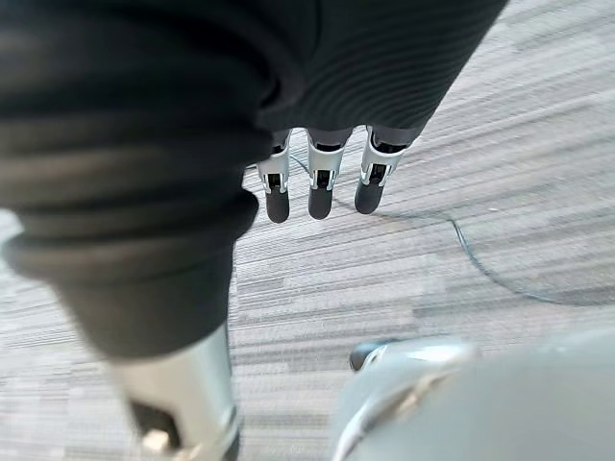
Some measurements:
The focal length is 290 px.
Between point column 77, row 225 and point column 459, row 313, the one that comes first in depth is point column 77, row 225.
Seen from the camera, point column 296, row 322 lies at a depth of 0.614 m.
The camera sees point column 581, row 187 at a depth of 0.487 m.
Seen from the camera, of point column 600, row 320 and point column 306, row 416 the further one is point column 306, row 416.
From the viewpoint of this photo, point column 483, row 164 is 0.547 m away.
